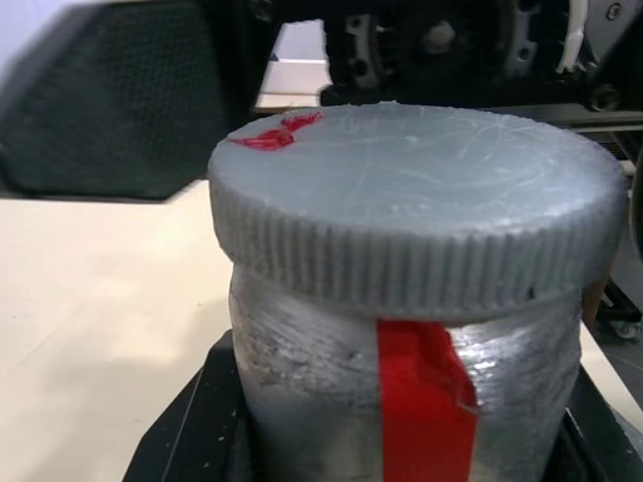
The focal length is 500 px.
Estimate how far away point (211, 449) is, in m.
0.060
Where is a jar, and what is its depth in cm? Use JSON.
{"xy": [405, 441], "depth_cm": 5.7}
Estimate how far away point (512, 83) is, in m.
0.103
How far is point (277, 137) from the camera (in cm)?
6.6
